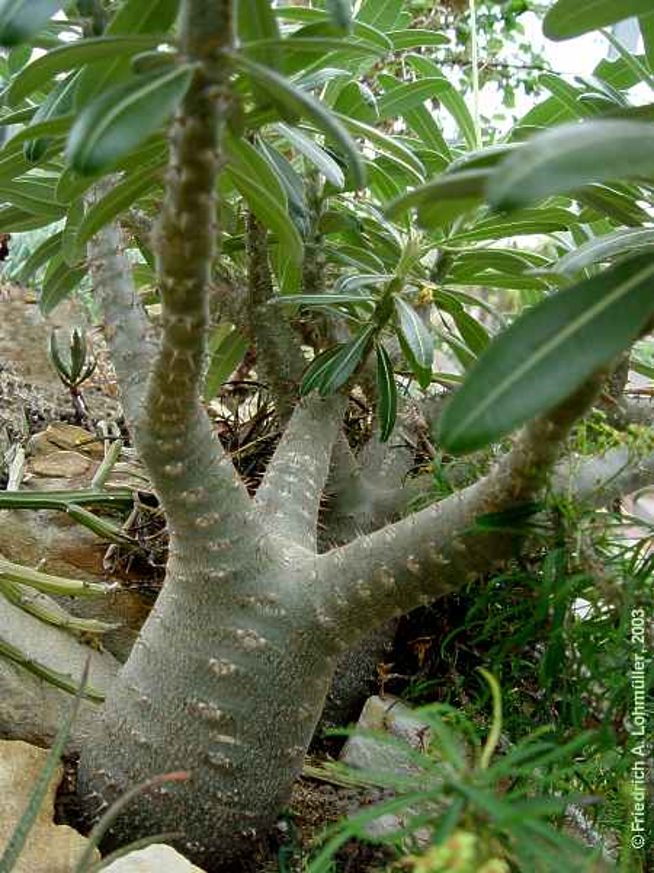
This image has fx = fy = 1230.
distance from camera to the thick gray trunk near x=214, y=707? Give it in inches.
About 34.4in
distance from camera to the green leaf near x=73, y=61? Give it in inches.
About 28.8in
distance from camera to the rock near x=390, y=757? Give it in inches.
About 38.8in
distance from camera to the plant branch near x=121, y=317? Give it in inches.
About 35.3in
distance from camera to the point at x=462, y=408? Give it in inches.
About 23.9in
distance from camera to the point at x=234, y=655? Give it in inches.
About 34.6in
